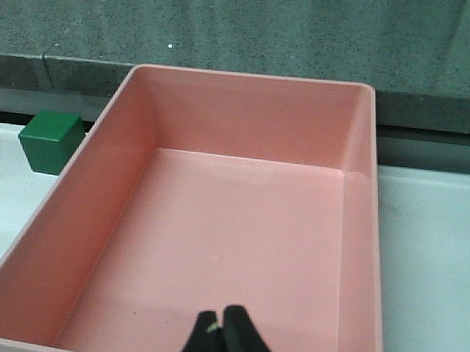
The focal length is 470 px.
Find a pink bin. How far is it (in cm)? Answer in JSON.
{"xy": [216, 190], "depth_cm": 49.3}
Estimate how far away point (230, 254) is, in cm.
43.1
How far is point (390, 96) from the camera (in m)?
0.46
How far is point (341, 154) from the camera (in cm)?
50.2
